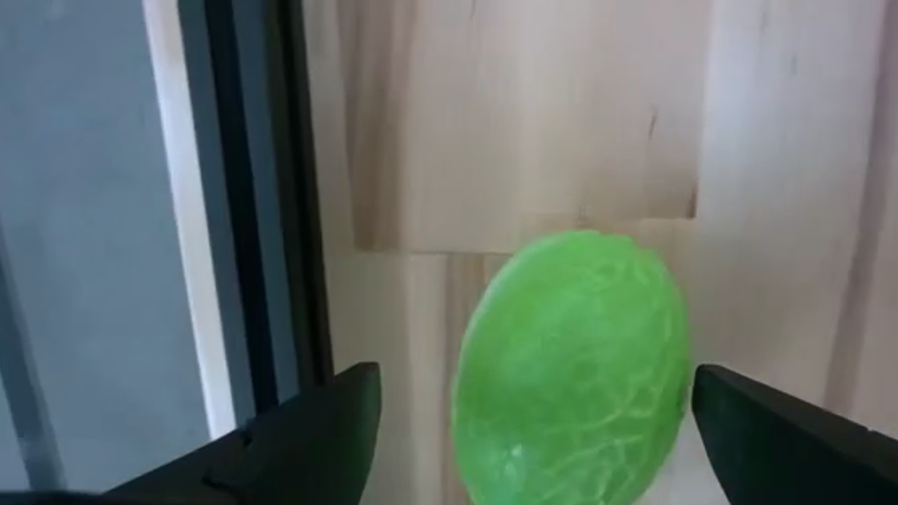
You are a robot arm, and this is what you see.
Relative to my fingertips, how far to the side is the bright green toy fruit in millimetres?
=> right by 5 mm
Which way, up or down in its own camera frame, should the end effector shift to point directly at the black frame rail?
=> up
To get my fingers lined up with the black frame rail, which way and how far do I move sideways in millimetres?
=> left by 65 mm
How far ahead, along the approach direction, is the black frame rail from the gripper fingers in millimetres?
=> roughly 25 mm
